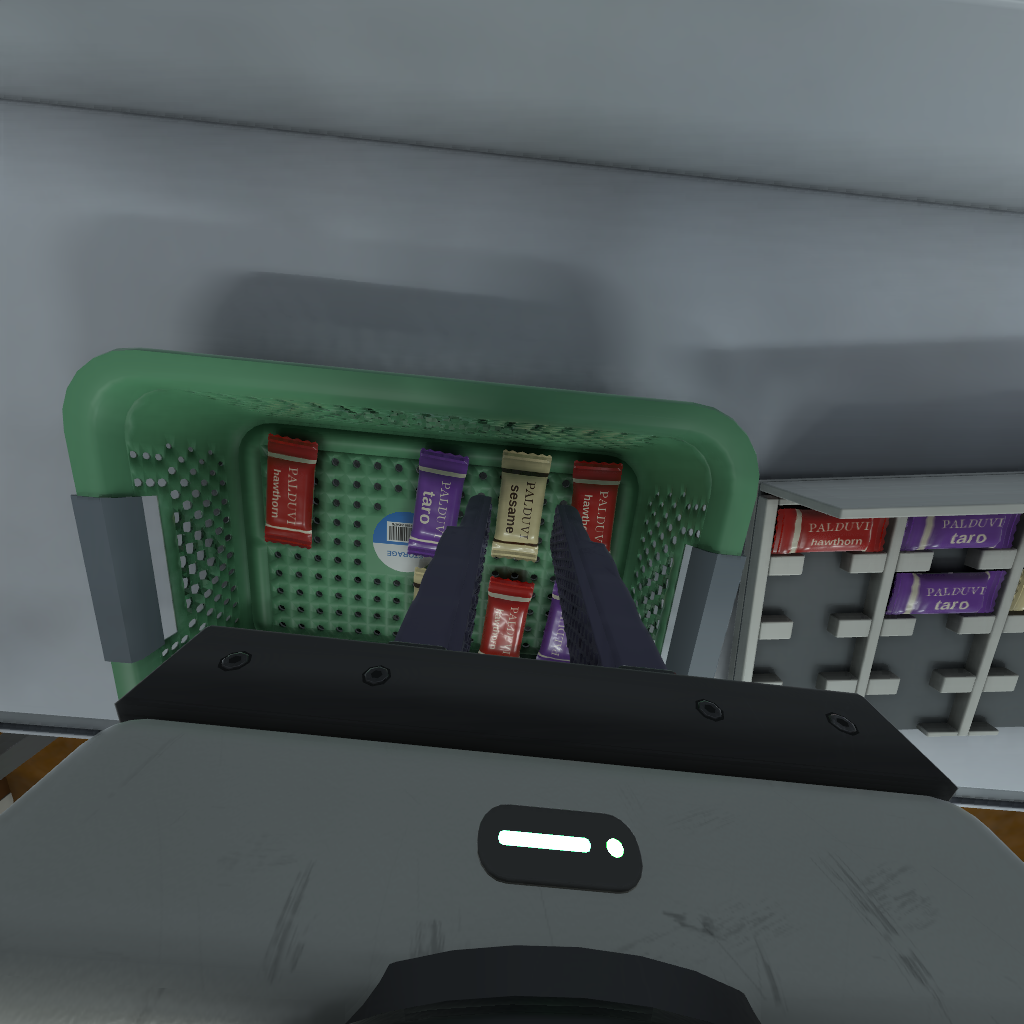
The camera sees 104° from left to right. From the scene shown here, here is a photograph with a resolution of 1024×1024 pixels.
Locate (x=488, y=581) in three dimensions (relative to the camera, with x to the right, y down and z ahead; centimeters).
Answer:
(-1.5, 4.5, 25.5)

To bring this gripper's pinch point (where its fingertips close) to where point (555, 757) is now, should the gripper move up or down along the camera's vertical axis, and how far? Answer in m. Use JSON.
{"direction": "down", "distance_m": 0.032}

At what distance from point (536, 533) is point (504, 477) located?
0.038m

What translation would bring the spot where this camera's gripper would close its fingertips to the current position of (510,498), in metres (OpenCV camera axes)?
(-0.006, -0.013, 0.019)

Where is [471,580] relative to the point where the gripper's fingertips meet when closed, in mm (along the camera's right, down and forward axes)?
(-18, 16, -85)

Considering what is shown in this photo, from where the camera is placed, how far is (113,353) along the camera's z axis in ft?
0.526

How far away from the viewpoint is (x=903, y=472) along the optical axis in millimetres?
238

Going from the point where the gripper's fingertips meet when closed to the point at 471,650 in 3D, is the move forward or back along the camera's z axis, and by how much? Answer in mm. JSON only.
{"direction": "forward", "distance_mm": 60}

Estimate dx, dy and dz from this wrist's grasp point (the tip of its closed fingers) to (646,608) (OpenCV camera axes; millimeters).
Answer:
(74, 52, 26)

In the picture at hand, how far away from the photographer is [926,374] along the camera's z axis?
22.4cm

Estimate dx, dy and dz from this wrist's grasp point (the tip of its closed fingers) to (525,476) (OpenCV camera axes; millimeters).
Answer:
(3, -25, 17)

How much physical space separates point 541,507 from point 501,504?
0.023 meters

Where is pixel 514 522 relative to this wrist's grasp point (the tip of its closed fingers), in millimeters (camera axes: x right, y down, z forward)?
(-4, 1, 23)

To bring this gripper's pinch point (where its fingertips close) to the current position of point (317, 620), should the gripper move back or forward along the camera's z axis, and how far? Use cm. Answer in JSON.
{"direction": "forward", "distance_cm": 5.4}

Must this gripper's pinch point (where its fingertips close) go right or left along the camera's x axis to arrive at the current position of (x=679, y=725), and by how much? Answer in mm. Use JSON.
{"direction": "right", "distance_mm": 23}

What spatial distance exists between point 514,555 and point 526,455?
61 millimetres

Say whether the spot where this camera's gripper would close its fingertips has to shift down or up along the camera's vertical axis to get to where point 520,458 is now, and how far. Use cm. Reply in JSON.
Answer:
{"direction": "up", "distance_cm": 3.5}

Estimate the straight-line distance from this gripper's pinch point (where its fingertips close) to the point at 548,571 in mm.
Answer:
58

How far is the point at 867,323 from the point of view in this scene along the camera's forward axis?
0.217 m

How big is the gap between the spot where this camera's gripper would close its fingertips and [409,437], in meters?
0.083
